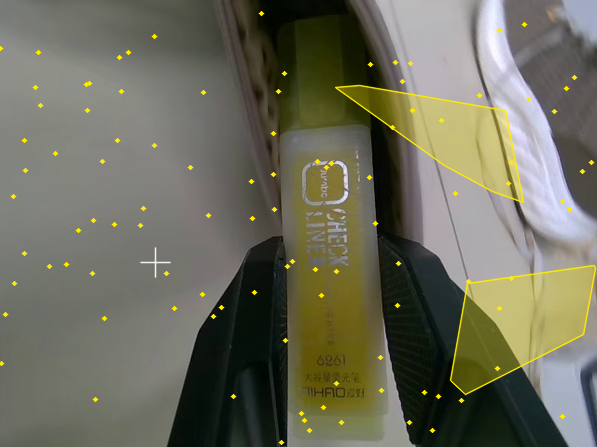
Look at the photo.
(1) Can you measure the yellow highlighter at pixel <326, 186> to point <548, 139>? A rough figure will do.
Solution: Best guess: 0.31 meters.
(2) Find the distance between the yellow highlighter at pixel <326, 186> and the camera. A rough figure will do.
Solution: The camera is 0.09 meters from the yellow highlighter at pixel <326, 186>.
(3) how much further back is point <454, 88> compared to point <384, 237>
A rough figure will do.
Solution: Point <454, 88> is 0.21 meters farther back.
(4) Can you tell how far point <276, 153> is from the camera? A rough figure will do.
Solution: I'd say 0.11 meters.
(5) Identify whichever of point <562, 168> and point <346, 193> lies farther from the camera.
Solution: Farther: point <562, 168>
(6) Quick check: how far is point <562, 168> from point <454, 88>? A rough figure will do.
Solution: About 0.11 meters apart.
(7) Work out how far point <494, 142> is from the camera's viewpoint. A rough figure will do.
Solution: I'd estimate 0.33 meters.
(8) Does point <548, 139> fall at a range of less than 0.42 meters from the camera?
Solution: yes
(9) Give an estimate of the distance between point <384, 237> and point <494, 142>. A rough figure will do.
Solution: roughly 0.30 meters
